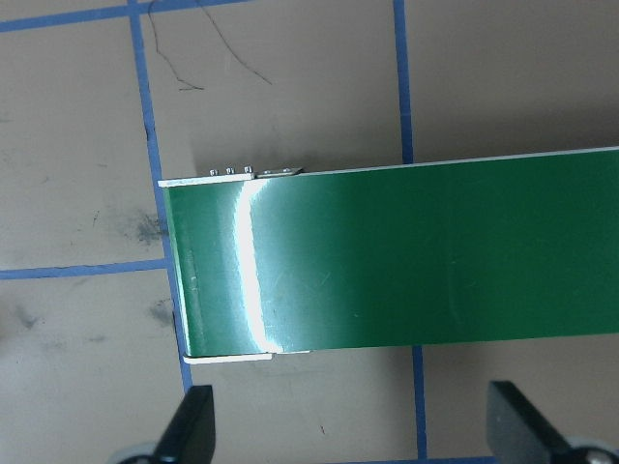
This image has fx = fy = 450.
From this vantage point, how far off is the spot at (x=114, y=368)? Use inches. approx. 18.8 inches
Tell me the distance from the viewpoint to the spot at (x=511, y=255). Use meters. approx. 0.363 meters
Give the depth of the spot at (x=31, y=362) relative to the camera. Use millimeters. approx. 482 millimeters
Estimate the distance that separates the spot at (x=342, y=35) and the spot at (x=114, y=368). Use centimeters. approx. 41.0 centimeters
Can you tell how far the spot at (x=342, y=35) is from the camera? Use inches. approx. 16.0 inches
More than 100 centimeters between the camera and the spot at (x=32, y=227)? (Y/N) N
